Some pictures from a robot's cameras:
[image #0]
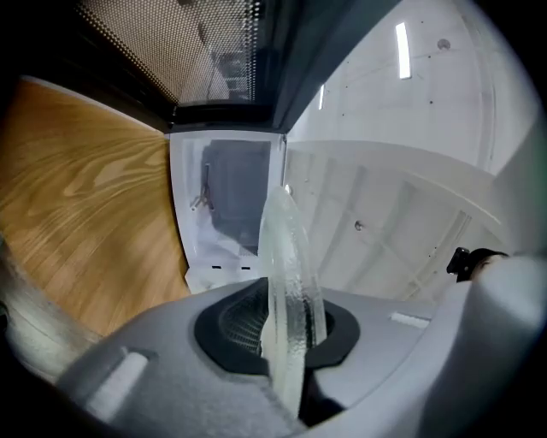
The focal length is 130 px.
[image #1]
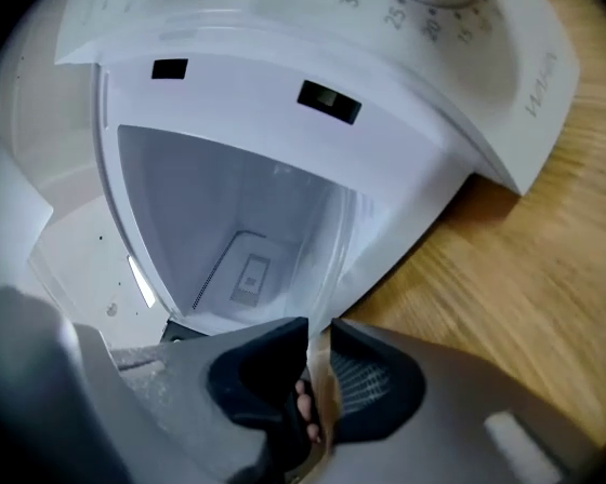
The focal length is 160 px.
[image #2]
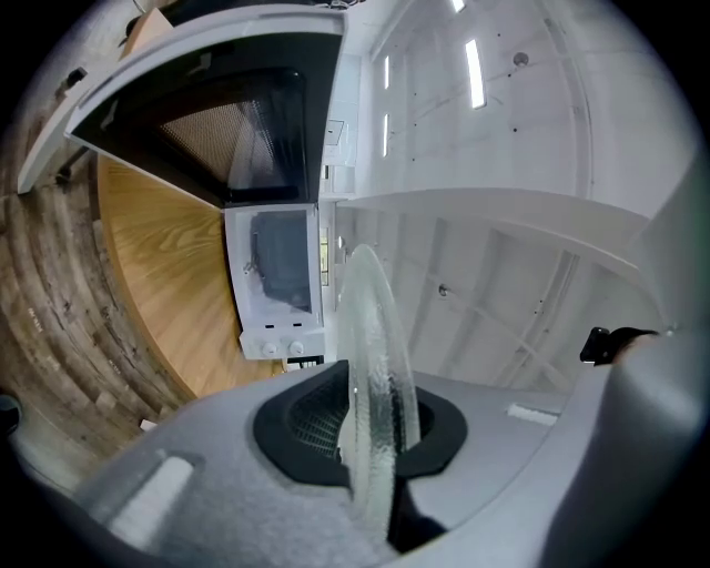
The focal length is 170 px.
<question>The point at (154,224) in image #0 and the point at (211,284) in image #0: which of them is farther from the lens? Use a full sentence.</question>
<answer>The point at (211,284) in image #0 is the more distant one.</answer>
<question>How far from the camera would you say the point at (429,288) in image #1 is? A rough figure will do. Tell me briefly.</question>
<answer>It's roughly 86 millimetres from the lens.</answer>
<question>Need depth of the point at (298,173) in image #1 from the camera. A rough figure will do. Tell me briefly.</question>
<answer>309 millimetres from the camera.</answer>
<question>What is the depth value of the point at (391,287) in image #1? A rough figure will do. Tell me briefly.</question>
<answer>Its depth is about 122 millimetres.</answer>
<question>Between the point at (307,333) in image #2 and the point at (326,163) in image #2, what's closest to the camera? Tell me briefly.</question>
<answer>The point at (307,333) in image #2 is closest.</answer>
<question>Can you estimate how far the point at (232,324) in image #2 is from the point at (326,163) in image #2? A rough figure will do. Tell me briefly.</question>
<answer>It comes to 5687 millimetres.</answer>
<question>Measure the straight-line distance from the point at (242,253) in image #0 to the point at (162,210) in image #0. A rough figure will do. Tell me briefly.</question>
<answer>Somewhere around 218 millimetres.</answer>
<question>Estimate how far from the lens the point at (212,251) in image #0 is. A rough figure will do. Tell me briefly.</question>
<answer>320 millimetres from the camera.</answer>
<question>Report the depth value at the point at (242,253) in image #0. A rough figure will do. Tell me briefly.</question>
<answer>The point at (242,253) in image #0 sits about 333 millimetres away.</answer>
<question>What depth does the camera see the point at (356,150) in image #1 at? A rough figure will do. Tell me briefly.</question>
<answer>Looks like 60 millimetres.</answer>
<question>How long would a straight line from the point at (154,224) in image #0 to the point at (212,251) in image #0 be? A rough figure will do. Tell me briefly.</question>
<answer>It's about 162 millimetres.</answer>
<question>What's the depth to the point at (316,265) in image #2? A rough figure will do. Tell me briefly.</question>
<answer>Looks like 418 millimetres.</answer>
